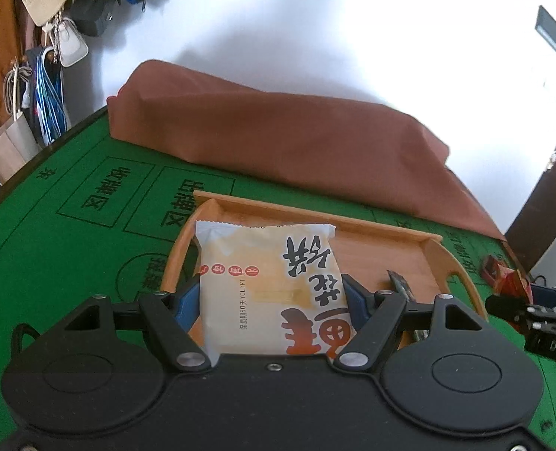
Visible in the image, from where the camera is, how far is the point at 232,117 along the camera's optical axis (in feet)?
1.352

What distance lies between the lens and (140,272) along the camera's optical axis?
26.2 centimetres

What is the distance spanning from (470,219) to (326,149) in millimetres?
335

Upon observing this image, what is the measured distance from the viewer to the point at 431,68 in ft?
2.357

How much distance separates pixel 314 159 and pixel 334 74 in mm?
509

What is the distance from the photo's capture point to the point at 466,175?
972mm

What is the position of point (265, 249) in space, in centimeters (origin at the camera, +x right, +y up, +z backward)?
(-0.7, -1.3, -15.3)

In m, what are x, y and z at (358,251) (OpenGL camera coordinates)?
(0.103, -0.034, -0.348)

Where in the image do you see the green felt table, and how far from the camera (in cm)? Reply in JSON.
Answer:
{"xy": [52, 238], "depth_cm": 25.4}

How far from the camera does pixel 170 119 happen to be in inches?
15.46

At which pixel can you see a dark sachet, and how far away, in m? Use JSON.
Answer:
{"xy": [400, 284], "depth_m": 0.296}

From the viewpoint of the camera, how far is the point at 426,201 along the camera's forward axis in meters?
0.465

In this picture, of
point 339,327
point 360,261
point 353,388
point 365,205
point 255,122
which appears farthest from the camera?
point 365,205

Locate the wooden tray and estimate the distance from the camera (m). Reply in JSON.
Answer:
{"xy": [313, 216], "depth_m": 0.357}

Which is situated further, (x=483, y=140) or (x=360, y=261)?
(x=483, y=140)

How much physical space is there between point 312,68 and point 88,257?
805 millimetres

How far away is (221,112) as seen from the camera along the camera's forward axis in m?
0.405

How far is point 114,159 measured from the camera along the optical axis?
39.6 centimetres

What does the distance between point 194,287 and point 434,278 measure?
336 mm

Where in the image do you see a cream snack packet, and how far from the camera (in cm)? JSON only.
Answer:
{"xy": [268, 286], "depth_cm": 13.5}

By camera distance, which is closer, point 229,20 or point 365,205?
point 365,205
